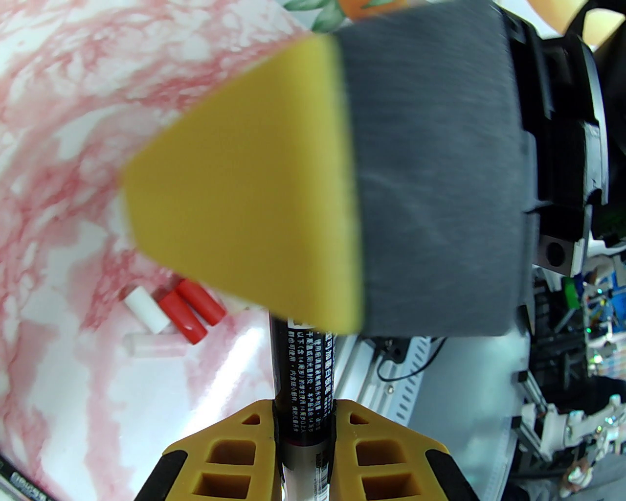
What would it take, sideways and vertically, for the arm to point at the black-barrelled pen?
A: right by 0 centimetres and up by 3 centimetres B: right by 0 centimetres and down by 3 centimetres
Answer: A: right by 0 centimetres and up by 3 centimetres
how far do the fingers have to go forward to get to the loose caps
A: 6 centimetres B: 10 centimetres C: 17 centimetres
Answer: B: 10 centimetres
what is distance of the black-barrelled pen to the camera
A: 27 centimetres B: 7 centimetres C: 13 centimetres D: 3 centimetres
Answer: B: 7 centimetres
